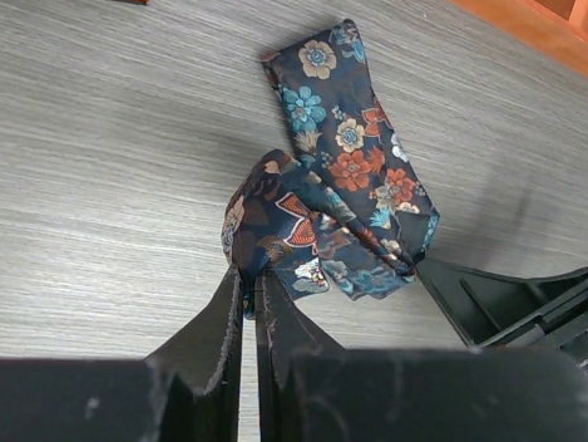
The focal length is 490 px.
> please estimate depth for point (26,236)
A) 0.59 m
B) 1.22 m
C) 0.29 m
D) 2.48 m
C)
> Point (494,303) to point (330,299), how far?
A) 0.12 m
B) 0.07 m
A)
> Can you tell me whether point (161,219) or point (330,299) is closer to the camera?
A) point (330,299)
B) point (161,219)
B)
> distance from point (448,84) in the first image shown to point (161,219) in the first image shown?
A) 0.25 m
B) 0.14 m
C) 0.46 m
A)
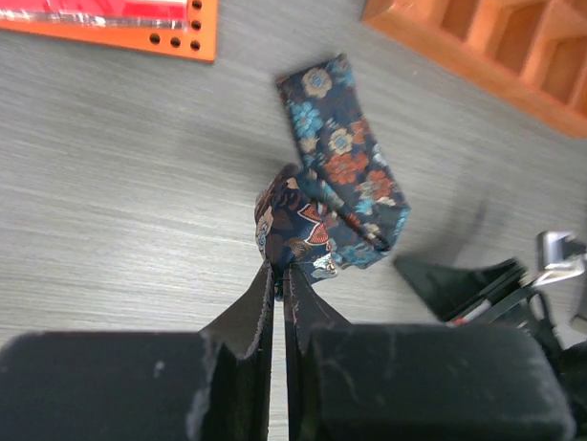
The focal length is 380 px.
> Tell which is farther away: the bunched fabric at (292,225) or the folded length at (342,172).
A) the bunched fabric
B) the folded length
B)
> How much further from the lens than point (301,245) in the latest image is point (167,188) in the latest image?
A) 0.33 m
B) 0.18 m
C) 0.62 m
B)
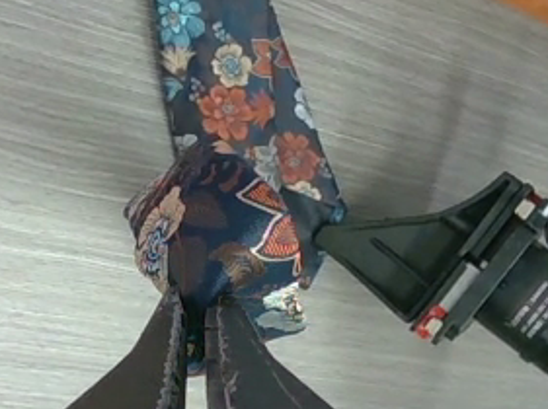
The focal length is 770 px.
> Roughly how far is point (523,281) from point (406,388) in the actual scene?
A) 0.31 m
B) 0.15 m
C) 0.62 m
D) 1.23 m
B)
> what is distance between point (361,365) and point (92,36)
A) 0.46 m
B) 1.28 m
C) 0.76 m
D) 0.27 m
D)
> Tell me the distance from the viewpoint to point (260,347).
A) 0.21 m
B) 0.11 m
B)
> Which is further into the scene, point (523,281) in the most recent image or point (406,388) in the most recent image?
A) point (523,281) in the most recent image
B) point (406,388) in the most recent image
B)
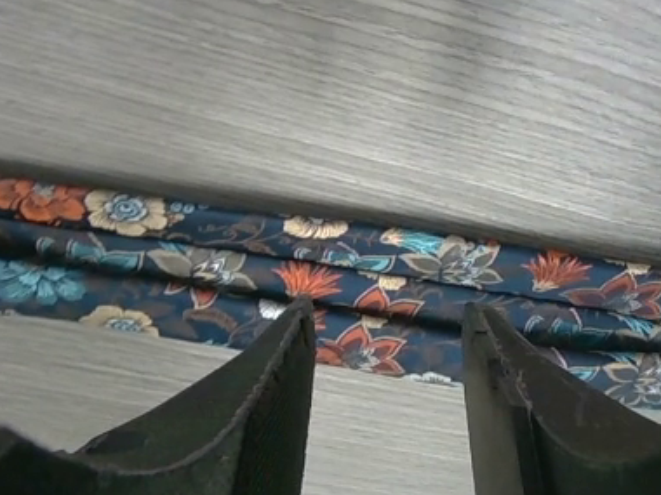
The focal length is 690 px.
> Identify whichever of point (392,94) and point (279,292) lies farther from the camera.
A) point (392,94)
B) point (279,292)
B)
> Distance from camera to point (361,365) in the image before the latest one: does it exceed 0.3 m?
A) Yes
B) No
A)
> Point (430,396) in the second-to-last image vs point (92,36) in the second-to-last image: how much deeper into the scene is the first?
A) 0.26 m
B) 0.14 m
B)
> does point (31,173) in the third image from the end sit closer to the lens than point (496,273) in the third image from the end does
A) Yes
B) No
A)
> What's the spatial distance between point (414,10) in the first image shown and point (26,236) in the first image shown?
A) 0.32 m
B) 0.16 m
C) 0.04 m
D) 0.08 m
A)
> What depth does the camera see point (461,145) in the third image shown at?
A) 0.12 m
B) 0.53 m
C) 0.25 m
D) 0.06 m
B)
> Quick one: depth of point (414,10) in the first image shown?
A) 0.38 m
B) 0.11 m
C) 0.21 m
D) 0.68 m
A)
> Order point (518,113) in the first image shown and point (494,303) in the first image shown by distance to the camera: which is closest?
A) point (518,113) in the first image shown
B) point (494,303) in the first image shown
B)
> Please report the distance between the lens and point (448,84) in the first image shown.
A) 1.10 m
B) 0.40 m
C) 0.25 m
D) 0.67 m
B)
